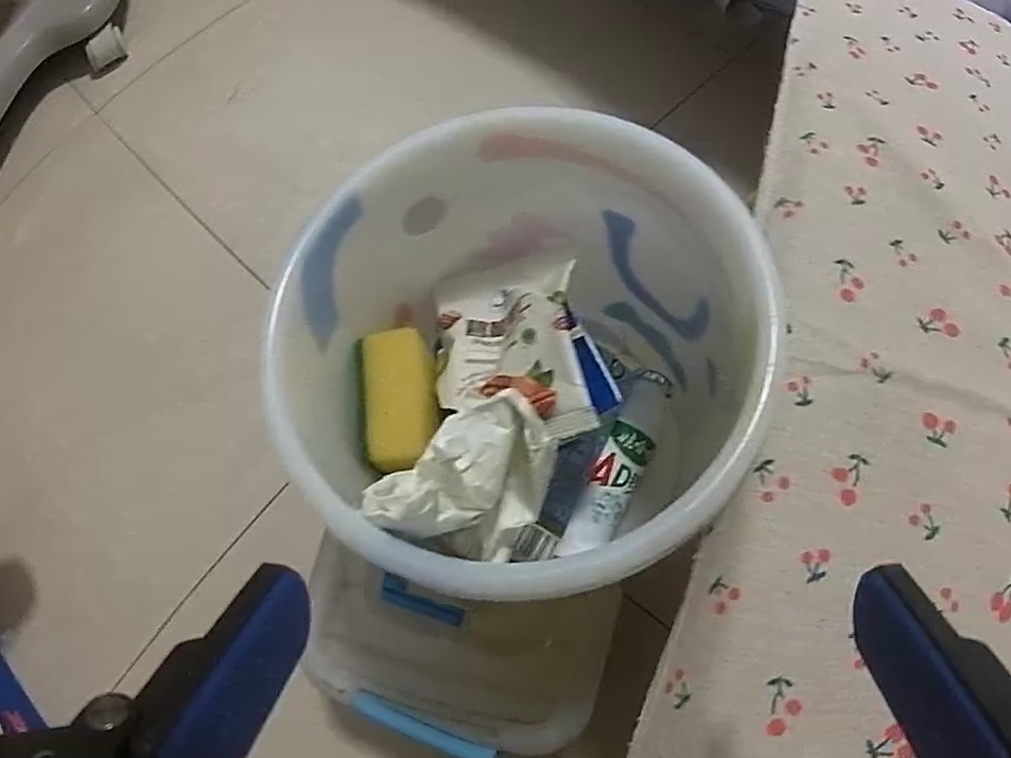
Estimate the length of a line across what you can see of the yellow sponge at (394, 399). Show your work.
Physical size ~ 3.3 cm
Edges: (360, 401), (436, 397)
Apparent size = sqrt((436 - 360)**2 + (401 - 397)**2) = 76 px
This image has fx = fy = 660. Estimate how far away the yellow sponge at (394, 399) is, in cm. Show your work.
Depth = focal length * physical size / apparent size = 660 * 3.3 / 76 = 28.7 cm
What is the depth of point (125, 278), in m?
0.540
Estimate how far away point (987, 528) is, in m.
0.196
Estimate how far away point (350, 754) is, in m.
0.421
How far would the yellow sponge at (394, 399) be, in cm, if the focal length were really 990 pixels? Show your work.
Depth = focal length * physical size / apparent size = 990 * 3.3 / 76 = 43.0 cm
